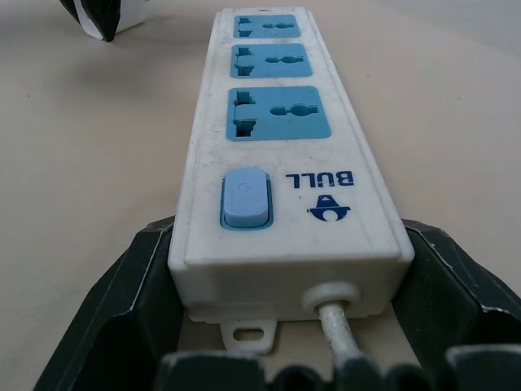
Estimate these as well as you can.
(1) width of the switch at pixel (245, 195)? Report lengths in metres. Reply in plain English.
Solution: It measures about 0.010 m.
